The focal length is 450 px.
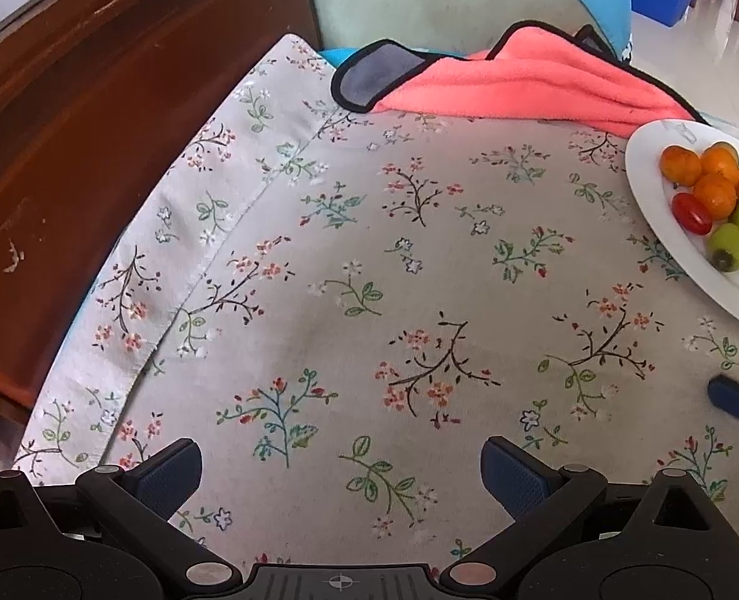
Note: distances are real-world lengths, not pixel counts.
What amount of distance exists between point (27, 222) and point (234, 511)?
18.1 cm

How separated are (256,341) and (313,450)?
0.217 feet

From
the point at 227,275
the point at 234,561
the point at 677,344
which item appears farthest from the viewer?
the point at 227,275

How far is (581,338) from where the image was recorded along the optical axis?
0.21 metres

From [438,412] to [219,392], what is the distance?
107mm

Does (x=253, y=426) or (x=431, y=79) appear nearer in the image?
(x=253, y=426)

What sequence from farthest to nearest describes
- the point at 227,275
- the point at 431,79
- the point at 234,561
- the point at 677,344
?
the point at 431,79 > the point at 227,275 > the point at 677,344 > the point at 234,561

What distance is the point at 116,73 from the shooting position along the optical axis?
20.8 cm

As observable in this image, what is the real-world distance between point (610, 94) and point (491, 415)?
27.9cm

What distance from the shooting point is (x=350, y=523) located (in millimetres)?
171

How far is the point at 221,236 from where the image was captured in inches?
10.66

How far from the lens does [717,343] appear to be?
0.630 ft

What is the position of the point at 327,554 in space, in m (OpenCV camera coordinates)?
(-0.016, 0.105, 0.165)

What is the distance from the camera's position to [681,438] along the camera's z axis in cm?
17.0

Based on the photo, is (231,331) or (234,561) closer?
(234,561)

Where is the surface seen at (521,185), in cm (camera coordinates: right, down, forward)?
(9.7, -7.4, 27.1)

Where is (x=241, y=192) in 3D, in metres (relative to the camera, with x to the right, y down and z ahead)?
(-0.085, -0.073, 0.289)

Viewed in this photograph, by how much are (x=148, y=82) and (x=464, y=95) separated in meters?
0.22

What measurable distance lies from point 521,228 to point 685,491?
0.19 m

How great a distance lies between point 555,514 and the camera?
0.07 m

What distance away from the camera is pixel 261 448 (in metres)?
0.19

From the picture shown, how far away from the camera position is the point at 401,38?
0.41 metres

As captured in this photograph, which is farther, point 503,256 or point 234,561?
point 503,256
